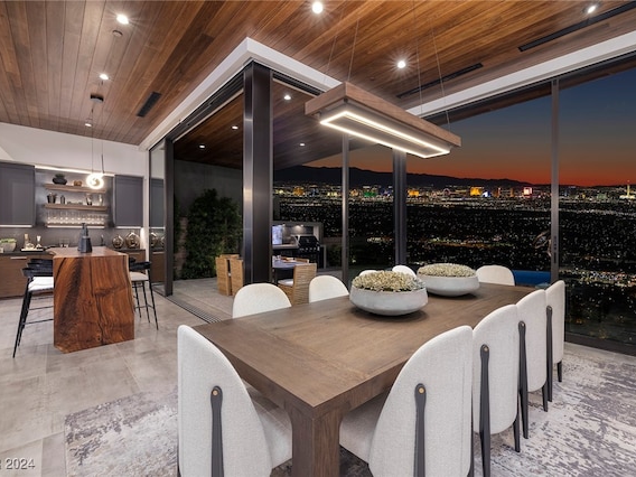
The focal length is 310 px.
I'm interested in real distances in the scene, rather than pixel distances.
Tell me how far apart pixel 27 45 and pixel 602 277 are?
22.0 feet

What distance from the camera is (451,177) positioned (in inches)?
211

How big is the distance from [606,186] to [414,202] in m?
2.34

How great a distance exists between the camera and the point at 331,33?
290 cm

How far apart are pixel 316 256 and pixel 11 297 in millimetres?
5830

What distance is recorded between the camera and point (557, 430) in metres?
1.84

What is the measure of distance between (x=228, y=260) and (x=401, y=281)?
4.65 metres

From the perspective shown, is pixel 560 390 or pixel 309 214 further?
pixel 309 214

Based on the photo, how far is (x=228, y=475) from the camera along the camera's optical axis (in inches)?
39.3

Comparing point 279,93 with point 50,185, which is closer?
point 279,93

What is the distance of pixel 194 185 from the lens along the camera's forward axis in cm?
817

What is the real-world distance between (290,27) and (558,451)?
370cm

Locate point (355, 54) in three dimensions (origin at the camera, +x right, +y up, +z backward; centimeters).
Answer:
(40, 194, -324)

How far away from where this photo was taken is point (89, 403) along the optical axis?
2257mm

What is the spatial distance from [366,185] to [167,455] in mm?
4317

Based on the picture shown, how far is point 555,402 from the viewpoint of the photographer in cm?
215

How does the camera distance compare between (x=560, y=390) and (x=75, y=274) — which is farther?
(x=75, y=274)

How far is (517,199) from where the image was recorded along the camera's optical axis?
4354mm

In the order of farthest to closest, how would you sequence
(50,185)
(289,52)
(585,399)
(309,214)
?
(309,214) > (50,185) > (289,52) > (585,399)

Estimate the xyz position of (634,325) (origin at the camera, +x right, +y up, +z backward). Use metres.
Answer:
(3.30, -0.90, -3.09)

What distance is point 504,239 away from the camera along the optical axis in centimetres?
441

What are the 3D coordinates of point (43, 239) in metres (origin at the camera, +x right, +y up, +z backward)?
(-5.38, -0.01, -6.26)

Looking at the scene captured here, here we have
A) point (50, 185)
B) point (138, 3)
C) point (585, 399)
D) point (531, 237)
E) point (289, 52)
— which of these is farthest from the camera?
point (50, 185)
